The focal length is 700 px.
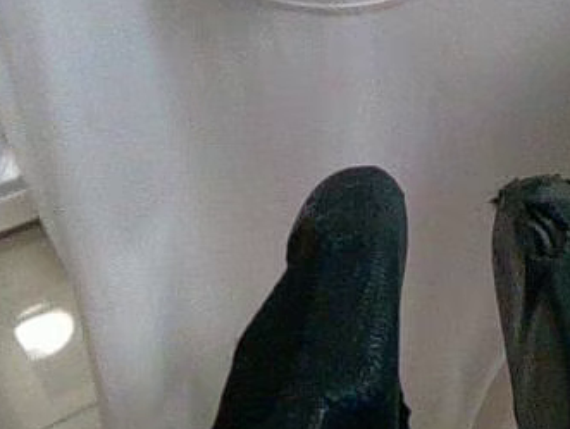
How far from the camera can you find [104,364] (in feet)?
1.730

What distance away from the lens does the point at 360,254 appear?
0.078 meters

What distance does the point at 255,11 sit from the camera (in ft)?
1.026

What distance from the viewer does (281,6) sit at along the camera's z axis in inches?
12.13

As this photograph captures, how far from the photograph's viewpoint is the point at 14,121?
392 mm

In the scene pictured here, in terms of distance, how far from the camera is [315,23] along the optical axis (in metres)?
0.308

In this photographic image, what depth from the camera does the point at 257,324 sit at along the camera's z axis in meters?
0.088

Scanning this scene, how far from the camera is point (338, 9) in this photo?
30.2 cm
